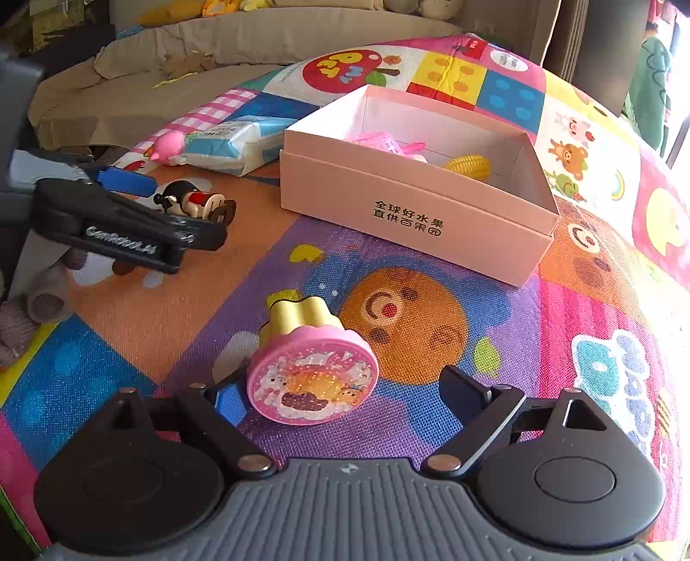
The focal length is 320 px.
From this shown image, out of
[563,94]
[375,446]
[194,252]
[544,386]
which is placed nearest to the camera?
[375,446]

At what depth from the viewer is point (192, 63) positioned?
40.75 inches

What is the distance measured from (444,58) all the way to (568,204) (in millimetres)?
298

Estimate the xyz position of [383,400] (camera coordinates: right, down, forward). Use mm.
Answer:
(17, 55, 158)

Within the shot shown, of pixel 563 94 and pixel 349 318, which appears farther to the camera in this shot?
pixel 563 94

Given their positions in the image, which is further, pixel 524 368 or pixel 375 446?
pixel 524 368

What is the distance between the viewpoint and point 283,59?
3.404 feet

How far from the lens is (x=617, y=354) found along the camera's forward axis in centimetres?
18.3

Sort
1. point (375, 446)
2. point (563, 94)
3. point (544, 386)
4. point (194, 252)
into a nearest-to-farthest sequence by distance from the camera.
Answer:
point (375, 446)
point (544, 386)
point (194, 252)
point (563, 94)

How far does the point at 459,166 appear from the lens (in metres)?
0.290

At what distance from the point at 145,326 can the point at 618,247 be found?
47.1 cm

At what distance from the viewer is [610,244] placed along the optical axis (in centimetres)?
28.1

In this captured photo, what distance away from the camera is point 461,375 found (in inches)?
4.44

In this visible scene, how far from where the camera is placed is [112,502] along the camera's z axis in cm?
3.5

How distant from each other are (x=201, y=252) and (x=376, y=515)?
0.705 ft

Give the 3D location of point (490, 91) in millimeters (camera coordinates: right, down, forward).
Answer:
(210, -299, 378)

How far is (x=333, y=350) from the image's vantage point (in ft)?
0.346

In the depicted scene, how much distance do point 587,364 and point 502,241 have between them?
0.109 metres

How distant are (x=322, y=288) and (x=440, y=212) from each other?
9.1 cm

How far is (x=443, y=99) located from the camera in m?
0.383

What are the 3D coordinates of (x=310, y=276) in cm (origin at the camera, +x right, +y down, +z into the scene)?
(-2.5, -1.0, 20.8)

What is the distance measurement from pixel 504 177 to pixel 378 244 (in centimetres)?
21.7

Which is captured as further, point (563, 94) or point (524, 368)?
point (563, 94)
